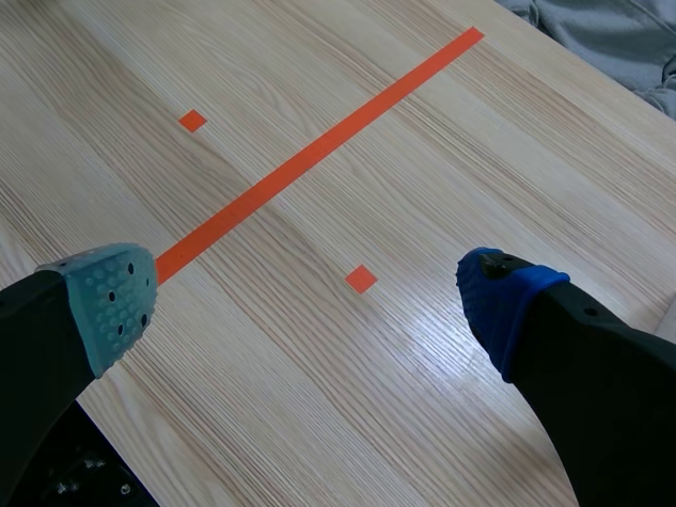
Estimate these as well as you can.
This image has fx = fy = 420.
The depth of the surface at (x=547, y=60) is 47.3 cm.
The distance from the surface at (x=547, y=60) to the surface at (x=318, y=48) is 26.5 cm.
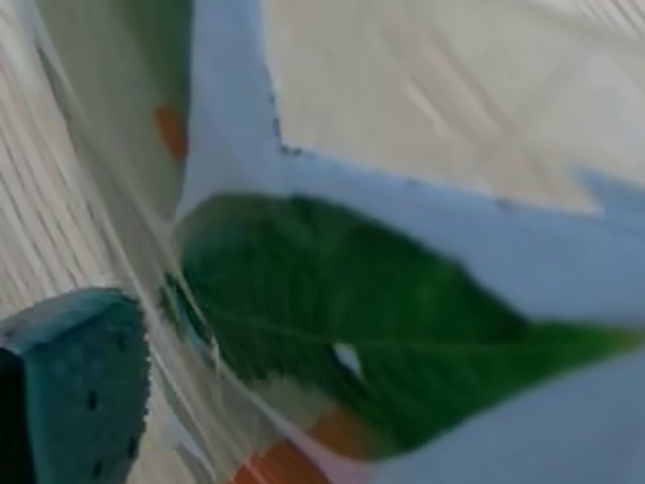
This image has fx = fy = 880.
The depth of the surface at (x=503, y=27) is 28.3 cm.
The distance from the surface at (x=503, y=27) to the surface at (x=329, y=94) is 6.5 cm.
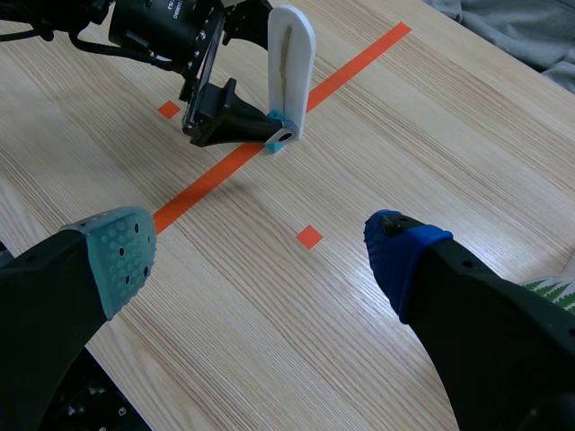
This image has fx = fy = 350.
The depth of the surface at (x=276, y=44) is 28.7 cm.
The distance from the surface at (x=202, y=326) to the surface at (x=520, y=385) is 27.8 cm.
